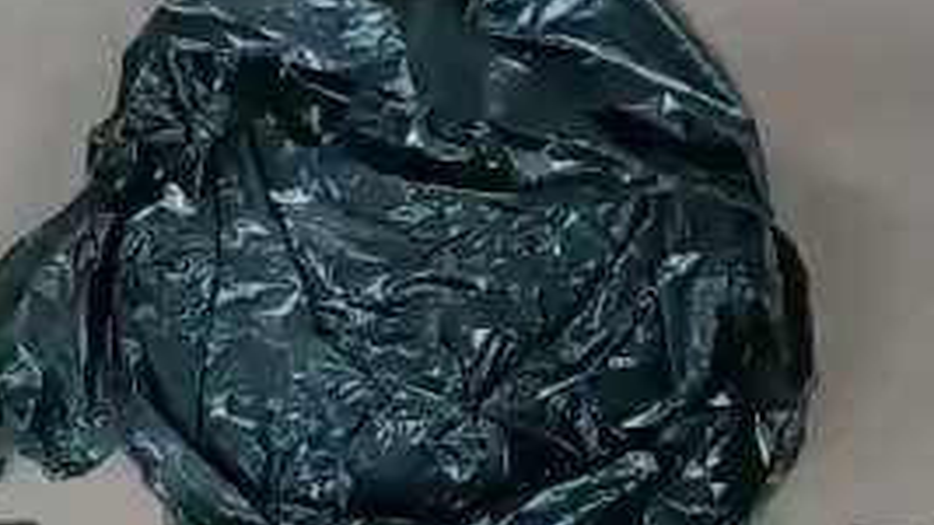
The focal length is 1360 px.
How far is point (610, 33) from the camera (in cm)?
55.9
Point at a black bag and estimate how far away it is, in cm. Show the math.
Location: (421, 281)
Endpoints: (107, 120), (789, 468)
Apparent size = sqrt((789 - 107)^2 + (468 - 120)^2) = 766 px
Physical size: about 33.2 cm
Depth = focal length * physical size / apparent size = 1360 * 33.2 / 766 = 58.9 cm
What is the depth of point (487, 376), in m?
0.634
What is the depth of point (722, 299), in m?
0.598
